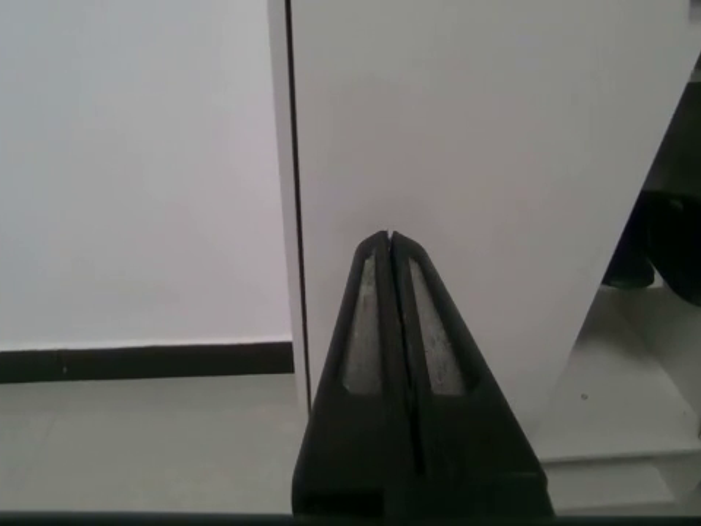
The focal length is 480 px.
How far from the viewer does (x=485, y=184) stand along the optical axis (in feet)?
0.938

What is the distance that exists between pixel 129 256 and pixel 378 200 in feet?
1.416

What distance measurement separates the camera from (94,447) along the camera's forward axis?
64.0 cm

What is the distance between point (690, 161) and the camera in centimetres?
54.9

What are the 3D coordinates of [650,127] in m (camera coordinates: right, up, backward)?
(0.173, 0.078, -0.277)

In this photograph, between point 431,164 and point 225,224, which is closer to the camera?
point 431,164

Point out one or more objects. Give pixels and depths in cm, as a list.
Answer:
- black slippers (681, 250): 46.1 cm

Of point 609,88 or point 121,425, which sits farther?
point 121,425

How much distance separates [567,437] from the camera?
529mm

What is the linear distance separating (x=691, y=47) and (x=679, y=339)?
0.436 m

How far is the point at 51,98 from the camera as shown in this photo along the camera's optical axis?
0.480 metres

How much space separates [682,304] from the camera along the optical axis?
563mm

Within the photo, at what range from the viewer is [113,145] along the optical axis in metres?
0.513

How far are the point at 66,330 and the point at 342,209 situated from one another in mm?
558

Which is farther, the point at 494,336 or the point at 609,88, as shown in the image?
the point at 494,336

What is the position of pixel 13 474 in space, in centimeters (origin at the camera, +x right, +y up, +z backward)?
(-43.2, -27.1, -61.2)

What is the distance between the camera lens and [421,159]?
0.885 feet

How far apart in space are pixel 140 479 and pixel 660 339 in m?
0.683
